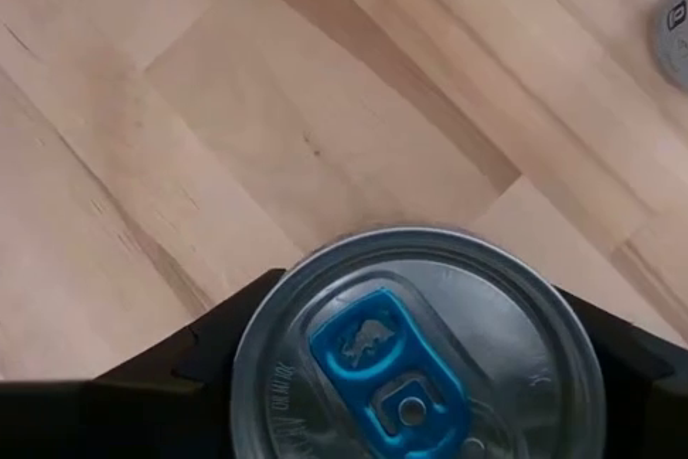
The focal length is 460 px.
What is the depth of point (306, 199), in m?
0.203
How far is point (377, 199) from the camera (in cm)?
20.1
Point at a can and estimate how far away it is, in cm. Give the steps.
Location: (416, 353)
Endpoints: (239, 342), (589, 342)
Apparent span = 589 − 239 = 350 px
Physical span ≈ 5.4 cm
Distance = focal length × physical span / apparent span = 460 × 5.4 / 350 = 7.1 cm
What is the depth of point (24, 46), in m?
0.215
